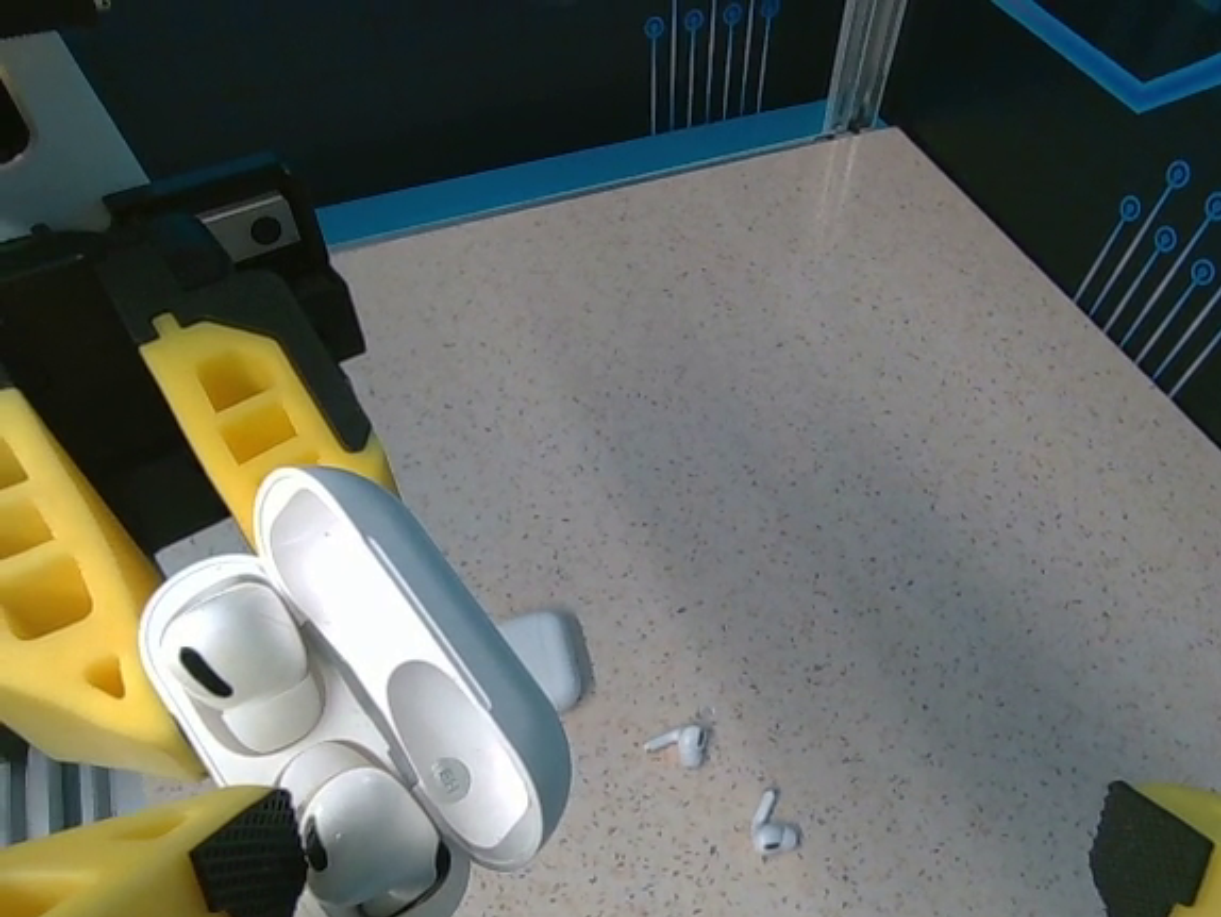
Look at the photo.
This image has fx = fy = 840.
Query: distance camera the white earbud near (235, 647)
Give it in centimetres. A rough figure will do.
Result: 10
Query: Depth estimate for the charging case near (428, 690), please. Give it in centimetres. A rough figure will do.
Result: 10
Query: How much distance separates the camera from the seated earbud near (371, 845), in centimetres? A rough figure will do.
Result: 10
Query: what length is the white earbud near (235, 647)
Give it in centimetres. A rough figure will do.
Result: 2
